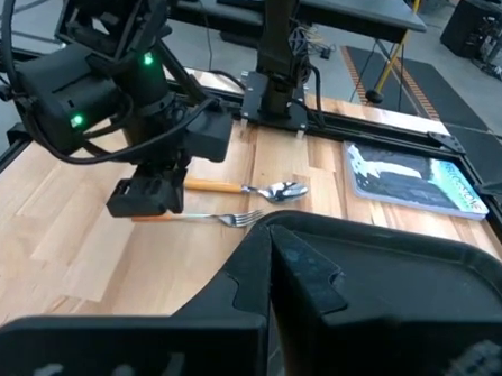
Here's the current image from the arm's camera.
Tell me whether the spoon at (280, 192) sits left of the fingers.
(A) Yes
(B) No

(B) No

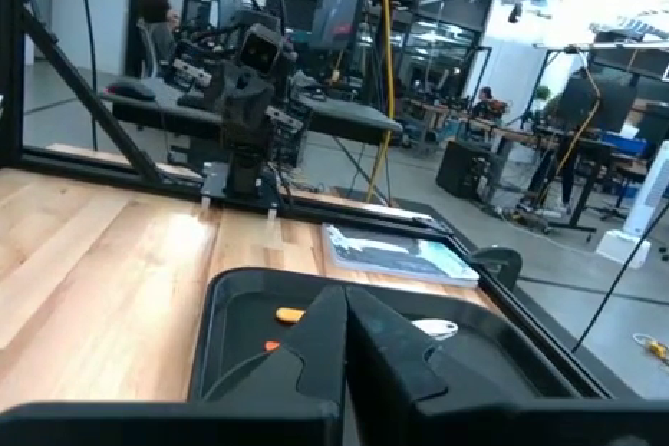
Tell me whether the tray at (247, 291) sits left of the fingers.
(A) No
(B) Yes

(B) Yes

